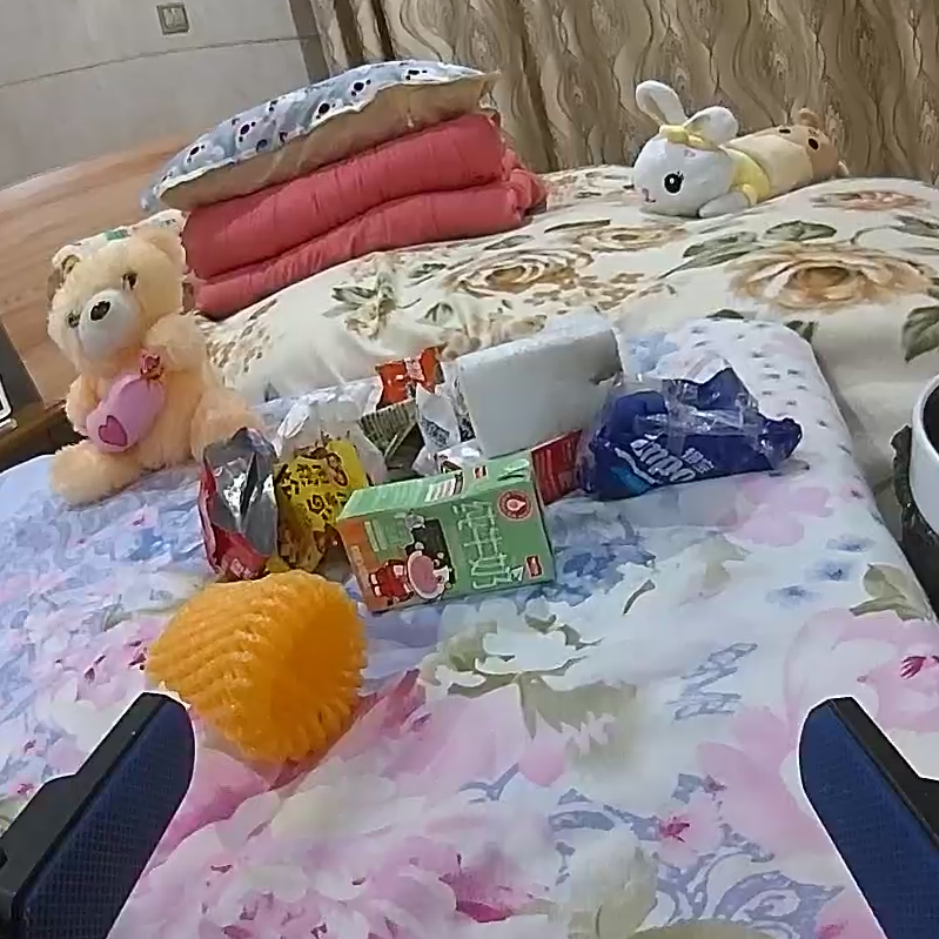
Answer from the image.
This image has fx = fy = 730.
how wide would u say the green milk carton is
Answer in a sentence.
Side to side, the width of the green milk carton is about 0.051 metres.
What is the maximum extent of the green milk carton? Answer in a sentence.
Measured along its longest side, the green milk carton is about 0.085 metres.
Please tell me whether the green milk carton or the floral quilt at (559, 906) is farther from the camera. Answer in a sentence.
Of the green milk carton and the floral quilt at (559, 906), the one farther from the camera is the green milk carton.
